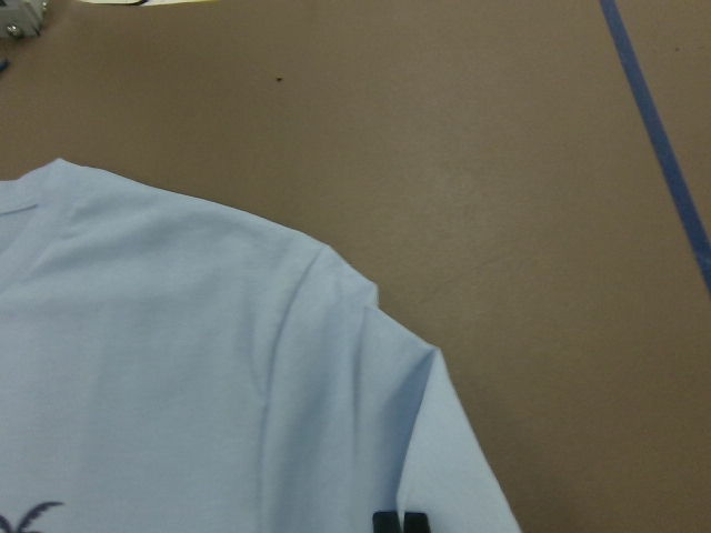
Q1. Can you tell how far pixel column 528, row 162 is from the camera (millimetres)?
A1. 287 mm

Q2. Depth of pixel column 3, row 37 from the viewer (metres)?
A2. 0.345 m

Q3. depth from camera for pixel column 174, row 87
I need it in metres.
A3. 0.323 m

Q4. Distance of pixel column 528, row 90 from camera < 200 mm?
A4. no

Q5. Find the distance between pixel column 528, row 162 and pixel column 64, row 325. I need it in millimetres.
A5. 258 mm

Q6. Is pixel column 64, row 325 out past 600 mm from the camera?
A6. no

